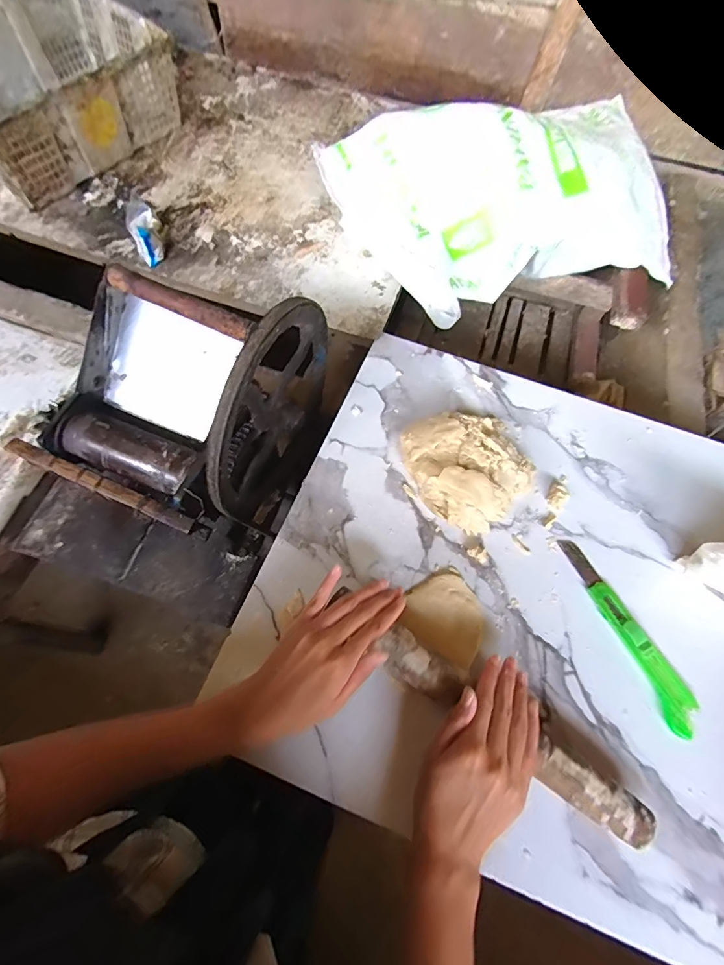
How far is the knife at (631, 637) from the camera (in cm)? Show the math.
Edges: (570, 540), (690, 740)
Physical size parallel to the image plane ≈ 22.7 cm
Size in the image = √((690 − 570)² + (740 − 540)²) = 233 px
Focal length ≈ 430 px
Depth = focal length × physical size / size in the image = 430 × 22.7 / 233 = 41.9 cm
